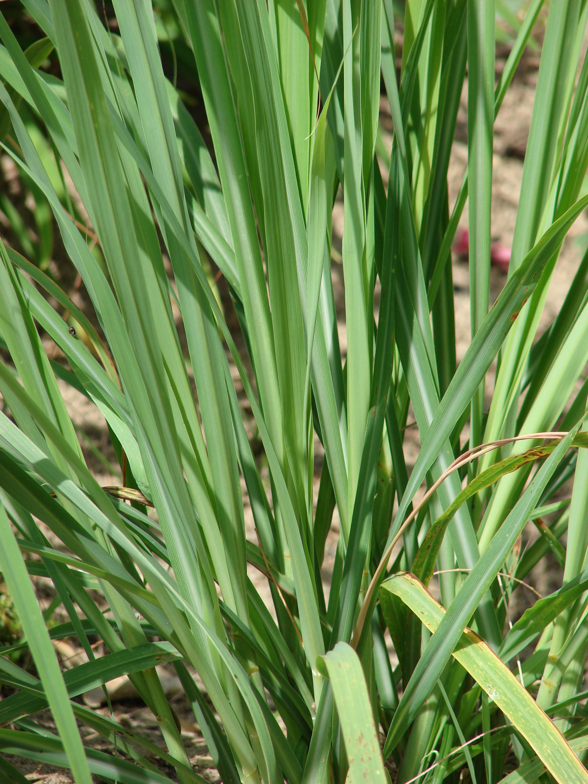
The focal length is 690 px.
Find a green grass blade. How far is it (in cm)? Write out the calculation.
Location: (470, 600)
Endpoints: (386, 748), (576, 426)
Apparent size = √((576 − 386)² + (748 − 426)²) = 374 px
True size ≈ 25.0 cm
Depth = focal length × true size / apparent size = 690 × 25.0 / 374 = 46.1 cm
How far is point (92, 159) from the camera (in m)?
0.402
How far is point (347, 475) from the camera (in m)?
0.540
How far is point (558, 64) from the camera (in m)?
0.539
